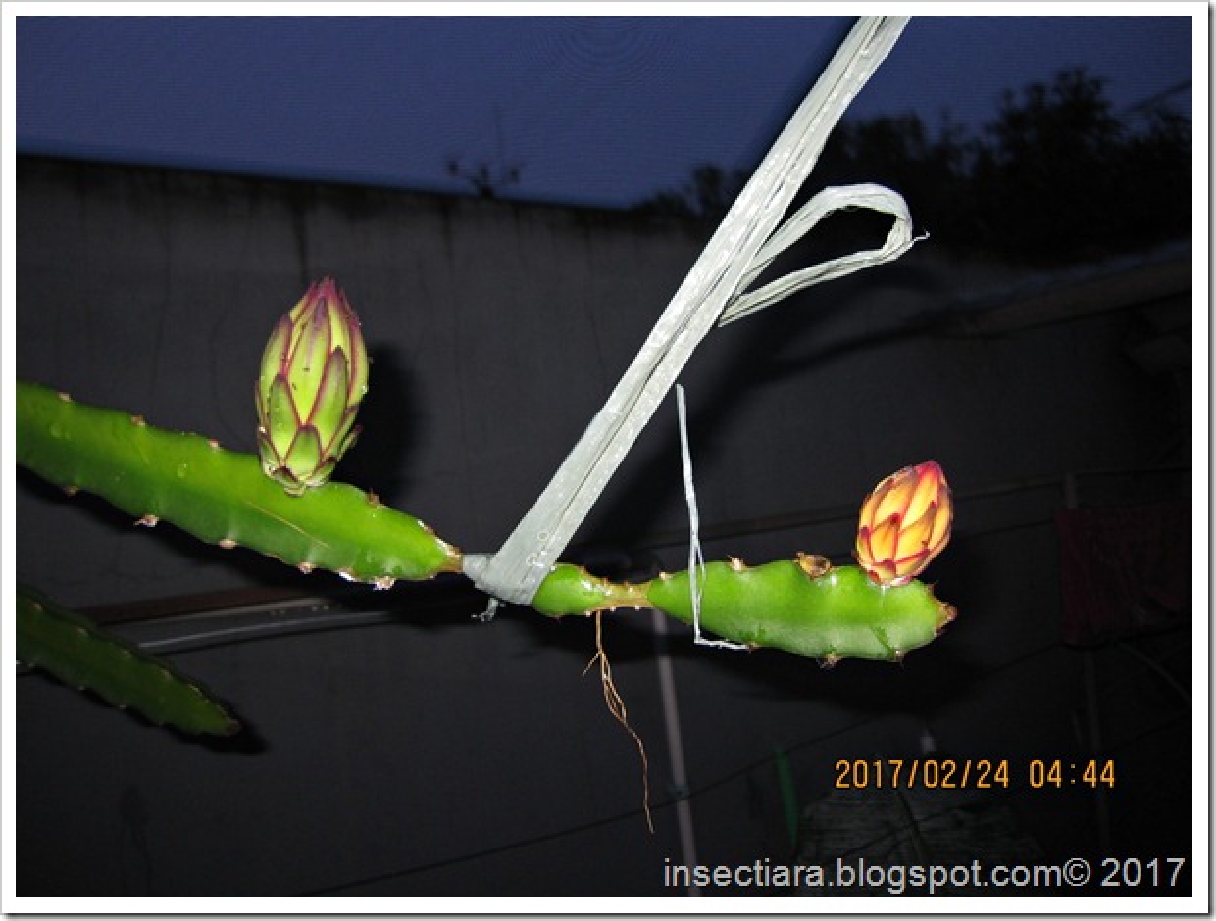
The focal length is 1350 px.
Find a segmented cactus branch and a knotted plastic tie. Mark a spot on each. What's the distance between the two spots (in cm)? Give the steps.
Segmented cactus branch: at (410, 547), depth ≈ 46.2 cm
Knotted plastic tie: at (707, 310), depth ≈ 39.3 cm
Difference across the image ≈ 12.1 cm
Depth difference = 46.2 - 39.3 = 6.9 cm
Distance = √(difference across the image² + depth difference²) = √(12.1² + 6.9²) = 13.9 cm
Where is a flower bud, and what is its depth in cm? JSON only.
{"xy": [310, 388], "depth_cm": 42.8}
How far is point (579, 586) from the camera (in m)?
0.450
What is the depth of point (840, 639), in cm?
45.1
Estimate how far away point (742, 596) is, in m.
0.459
